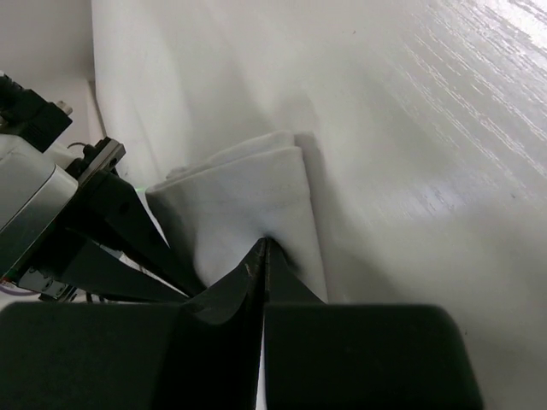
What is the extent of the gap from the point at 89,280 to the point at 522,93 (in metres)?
0.183

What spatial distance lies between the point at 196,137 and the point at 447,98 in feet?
0.593

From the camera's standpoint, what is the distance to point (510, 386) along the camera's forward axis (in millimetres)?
84

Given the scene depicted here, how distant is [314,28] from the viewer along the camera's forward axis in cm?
12.2

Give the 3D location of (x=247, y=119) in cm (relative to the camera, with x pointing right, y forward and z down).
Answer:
(-1.7, 17.2, -4.3)

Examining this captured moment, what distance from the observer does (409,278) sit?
0.104 meters

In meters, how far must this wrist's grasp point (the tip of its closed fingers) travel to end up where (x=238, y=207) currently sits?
0.023

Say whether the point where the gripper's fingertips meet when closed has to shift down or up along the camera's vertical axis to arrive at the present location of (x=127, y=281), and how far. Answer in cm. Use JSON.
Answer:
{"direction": "down", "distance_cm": 2.4}

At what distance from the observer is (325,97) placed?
123 mm

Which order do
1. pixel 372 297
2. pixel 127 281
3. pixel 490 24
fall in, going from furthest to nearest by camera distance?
pixel 127 281, pixel 372 297, pixel 490 24

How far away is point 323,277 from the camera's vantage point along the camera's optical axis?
0.138m

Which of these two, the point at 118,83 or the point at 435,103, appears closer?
the point at 435,103

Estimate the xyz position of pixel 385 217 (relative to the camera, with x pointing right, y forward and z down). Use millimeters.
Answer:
(34, 108, 5)

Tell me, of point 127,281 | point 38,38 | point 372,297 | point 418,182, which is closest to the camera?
point 418,182

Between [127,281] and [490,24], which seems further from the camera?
[127,281]

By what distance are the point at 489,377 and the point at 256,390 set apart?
0.062 metres

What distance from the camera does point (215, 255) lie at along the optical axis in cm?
19.1

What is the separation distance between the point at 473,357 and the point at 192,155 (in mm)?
210

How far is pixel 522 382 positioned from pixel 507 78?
7.3 cm

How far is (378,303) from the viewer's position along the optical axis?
0.383 ft

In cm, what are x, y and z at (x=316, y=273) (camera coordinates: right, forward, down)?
(1.4, 13.7, 2.9)

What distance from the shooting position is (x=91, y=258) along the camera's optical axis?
16.0 centimetres

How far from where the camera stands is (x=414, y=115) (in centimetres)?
9.4

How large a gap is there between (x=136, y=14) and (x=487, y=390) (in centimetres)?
37.8

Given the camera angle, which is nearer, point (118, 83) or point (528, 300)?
point (528, 300)

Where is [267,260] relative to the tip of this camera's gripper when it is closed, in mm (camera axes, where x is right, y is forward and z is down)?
(1, -33, 1)

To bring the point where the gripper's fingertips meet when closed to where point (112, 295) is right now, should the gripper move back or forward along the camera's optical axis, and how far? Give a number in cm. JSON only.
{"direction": "forward", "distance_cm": 2.9}
